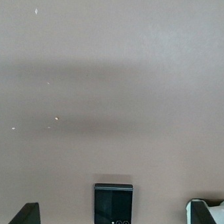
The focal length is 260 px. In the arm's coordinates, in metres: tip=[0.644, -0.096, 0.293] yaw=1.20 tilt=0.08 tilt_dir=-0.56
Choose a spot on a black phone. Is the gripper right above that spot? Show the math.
Black phone: pixel (114, 205)
Where the gripper would land: (126, 115)
Gap right in the image ≈ -0.028 m
Gap up in the image ≈ -0.169 m
Image right, in the arm's axes = (cos(yaw), sin(yaw)) = (cos(1.20), sin(1.20)) = (0.362, 0.932)
Image up, in the arm's axes = (-sin(yaw), cos(yaw)) = (-0.932, 0.362)
Move = gap right × image right + gap up × image up = -0.028 × (0.362, 0.932) + (-0.169) × (-0.932, 0.362) = (0.147, -0.087) m
Target = tip + move = (0.644, -0.096) + (0.147, -0.087) = (0.791, -0.183) m
Length of the move = √(0.147² + (-0.087)²) = 0.171 m
Lined up (within 0.02 m)? 0.171 ≥ 0.02, so no
